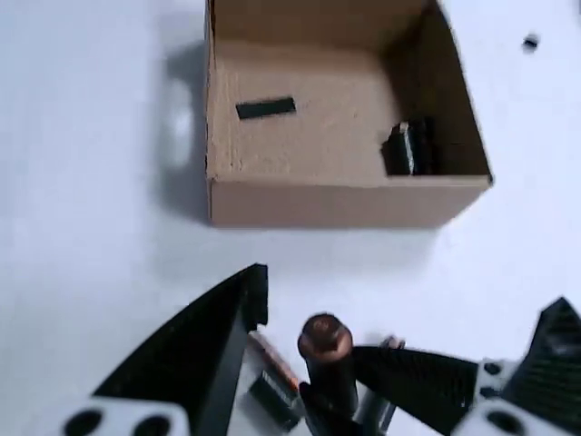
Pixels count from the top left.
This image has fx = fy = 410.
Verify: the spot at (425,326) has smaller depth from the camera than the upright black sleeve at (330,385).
No.

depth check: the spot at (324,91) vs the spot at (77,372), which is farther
spot at (324,91)

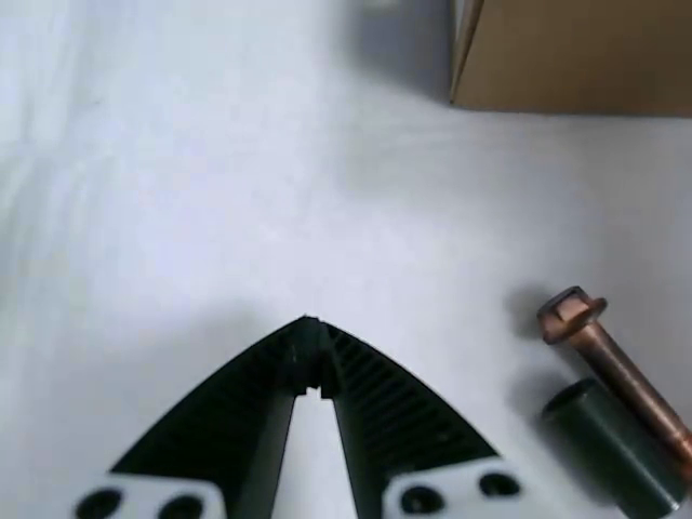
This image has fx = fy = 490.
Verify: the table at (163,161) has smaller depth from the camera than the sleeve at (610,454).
No.

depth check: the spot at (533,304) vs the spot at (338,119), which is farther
spot at (338,119)

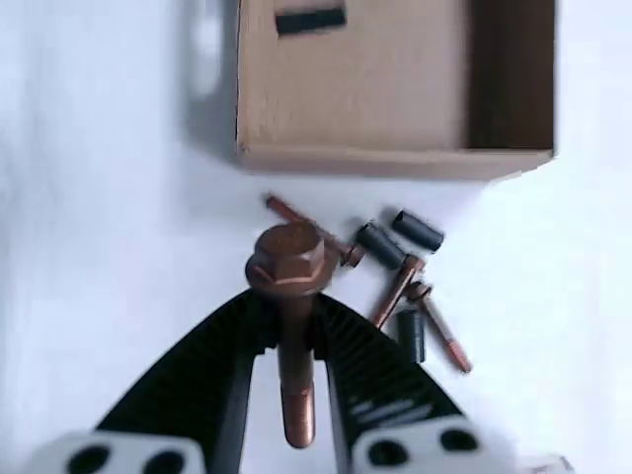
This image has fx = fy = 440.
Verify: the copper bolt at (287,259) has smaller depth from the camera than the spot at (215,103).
Yes.

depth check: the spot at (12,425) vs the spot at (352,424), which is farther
spot at (12,425)

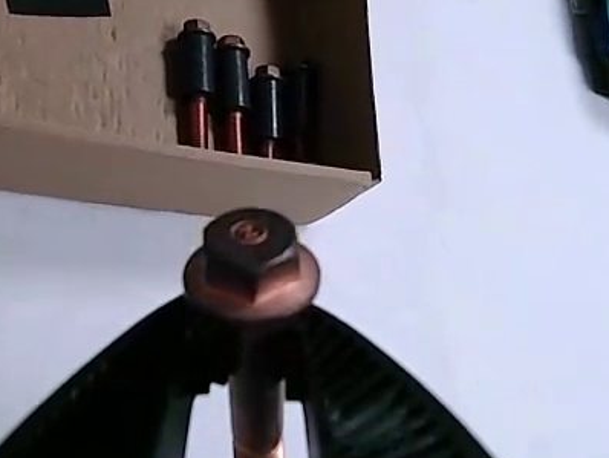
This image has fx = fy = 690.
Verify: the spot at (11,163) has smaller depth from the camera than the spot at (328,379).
No.

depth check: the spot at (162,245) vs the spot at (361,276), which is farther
spot at (361,276)

